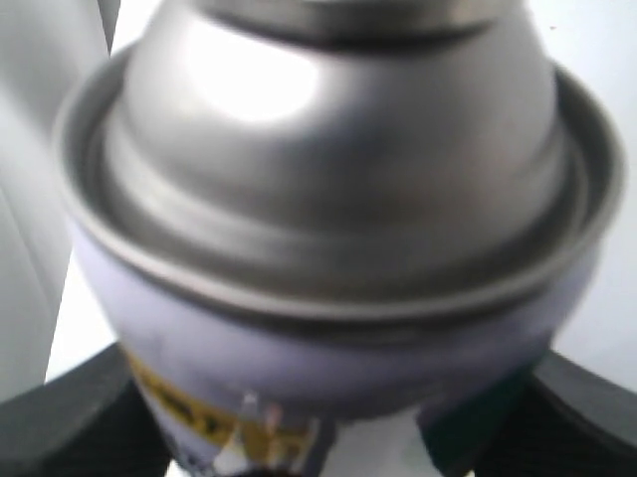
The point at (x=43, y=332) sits 80.4 centimetres from the camera.
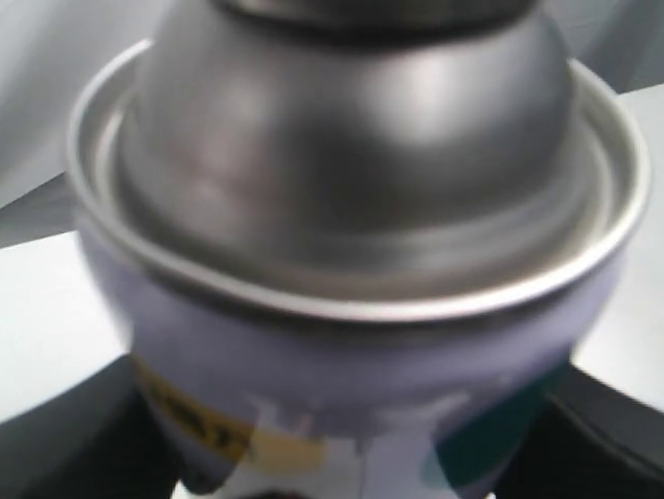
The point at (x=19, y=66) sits 55.7 centimetres from the camera.
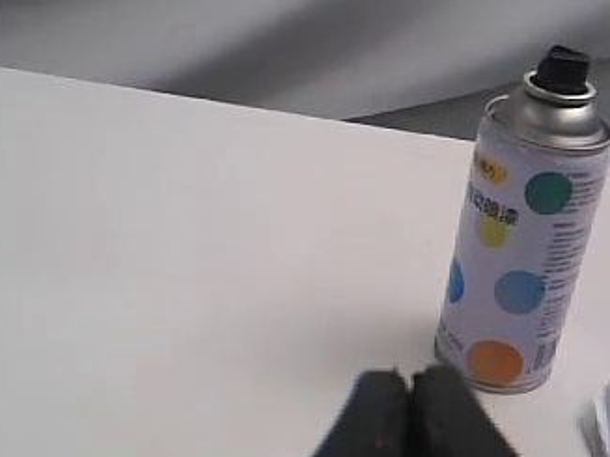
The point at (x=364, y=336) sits 46.1 centimetres from the camera.
